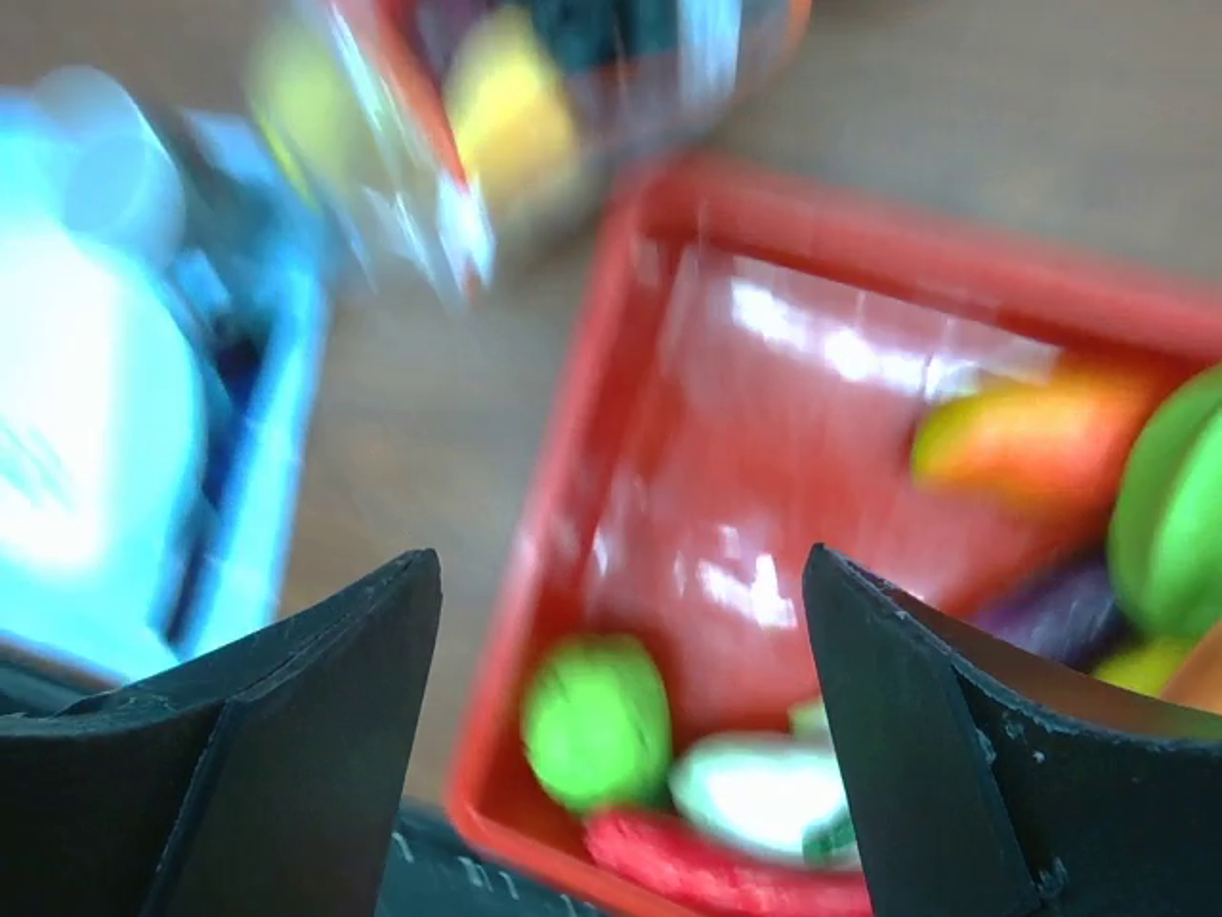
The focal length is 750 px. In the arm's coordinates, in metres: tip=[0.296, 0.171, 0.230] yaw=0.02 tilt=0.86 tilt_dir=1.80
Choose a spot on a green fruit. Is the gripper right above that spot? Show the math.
Green fruit: at (596, 711)
Spot straight below the gripper: (727, 488)
Gap right in the picture ≈ -0.050 m
Gap up in the picture ≈ -0.093 m
Picture right, in the arm's axes = (cos(yaw), sin(yaw)) = (cos(0.02), sin(0.02)) = (1.000, 0.020)
Picture up, in the arm's axes = (-sin(yaw), cos(yaw)) = (-0.020, 1.000)
Move = gap right × picture right + gap up × picture up = -0.050 × (1.000, 0.020) + (-0.093) × (-0.020, 1.000) = (-0.048, -0.094) m
New position = tip + move = (0.296, 0.171) + (-0.048, -0.094) = (0.248, 0.077) m
Length of the move = √((-0.048)² + (-0.094)²) = 0.106 m
Lined up (within 0.02 m)? 0.106 ≥ 0.02, so no
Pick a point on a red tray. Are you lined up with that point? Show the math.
Red tray: at (774, 329)
Spot straight below the gripper: (727, 488)
Gap right in the picture ≈ 0.021 m
Gap up in the picture ≈ 0.074 m
Picture right, in the arm's axes = (cos(yaw), sin(yaw)) = (cos(0.02), sin(0.02)) = (1.000, 0.020)
Picture up, in the arm's axes = (-sin(yaw), cos(yaw)) = (-0.020, 1.000)
Move = gap right × picture right + gap up × picture up = 0.021 × (1.000, 0.020) + 0.074 × (-0.020, 1.000) = (0.020, 0.074) m
New position = tip + move = (0.296, 0.171) + (0.020, 0.074) = (0.316, 0.245) m
Length of the move = √(0.020² + 0.074²) = 0.077 m
Lined up (within 0.02 m)? 0.077 ≥ 0.02, so no
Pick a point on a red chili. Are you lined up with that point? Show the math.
Red chili: at (652, 849)
Spot straight below the gripper: (727, 488)
Gap right in the picture ≈ -0.022 m
Gap up in the picture ≈ -0.142 m
Picture right, in the arm's axes = (cos(yaw), sin(yaw)) = (cos(0.02), sin(0.02)) = (1.000, 0.020)
Picture up, in the arm's axes = (-sin(yaw), cos(yaw)) = (-0.020, 1.000)
Move = gap right × picture right + gap up × picture up = -0.022 × (1.000, 0.020) + (-0.142) × (-0.020, 1.000) = (-0.019, -0.142) m
New position = tip + move = (0.296, 0.171) + (-0.019, -0.142) = (0.277, 0.029) m
Length of the move = √((-0.019)² + (-0.142)²) = 0.143 m
Lined up (within 0.02 m)? 0.143 ≥ 0.02, so no
